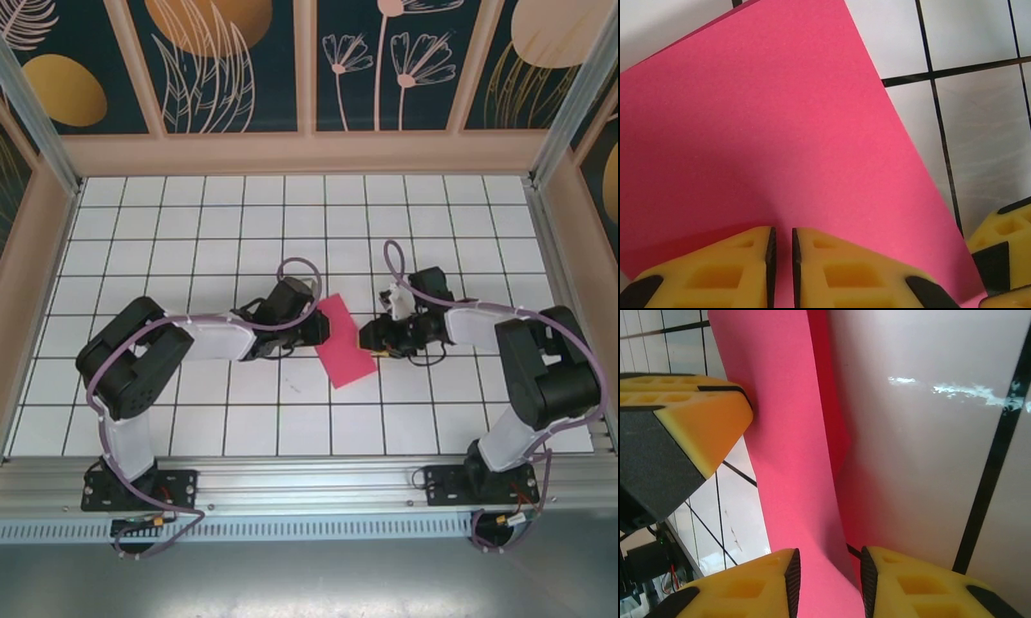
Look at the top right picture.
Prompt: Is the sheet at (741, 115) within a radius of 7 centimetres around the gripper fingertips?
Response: yes

